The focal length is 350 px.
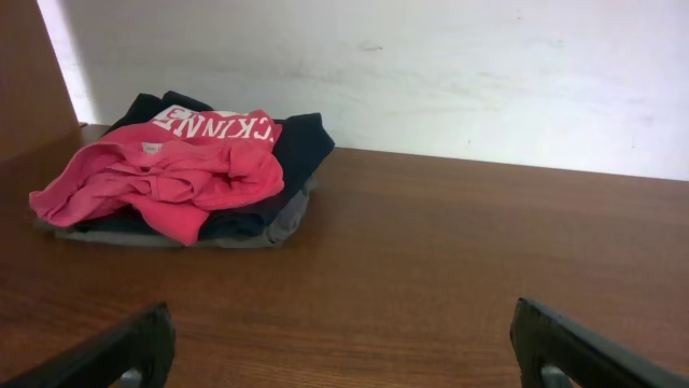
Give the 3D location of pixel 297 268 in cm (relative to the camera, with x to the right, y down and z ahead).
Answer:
(-4.7, 7.3, 34.5)

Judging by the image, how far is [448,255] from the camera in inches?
14.75

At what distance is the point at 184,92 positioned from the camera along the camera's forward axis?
607mm

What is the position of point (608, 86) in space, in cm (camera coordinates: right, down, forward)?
(40.1, -16.5, 52.6)

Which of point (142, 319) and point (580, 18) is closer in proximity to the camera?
point (142, 319)

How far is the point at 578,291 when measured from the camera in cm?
33.9

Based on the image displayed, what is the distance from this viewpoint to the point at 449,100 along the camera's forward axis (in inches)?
22.23

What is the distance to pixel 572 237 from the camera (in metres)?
0.416

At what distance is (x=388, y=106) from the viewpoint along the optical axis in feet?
1.903

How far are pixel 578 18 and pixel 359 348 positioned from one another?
53.0 cm

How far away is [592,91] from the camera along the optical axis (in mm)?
531

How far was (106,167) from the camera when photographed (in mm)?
338

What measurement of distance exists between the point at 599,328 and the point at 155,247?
0.427 m

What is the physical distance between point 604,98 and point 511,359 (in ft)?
1.536

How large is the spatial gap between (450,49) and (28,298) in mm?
576

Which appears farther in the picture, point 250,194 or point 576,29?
point 576,29

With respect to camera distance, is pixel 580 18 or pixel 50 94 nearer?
pixel 580 18
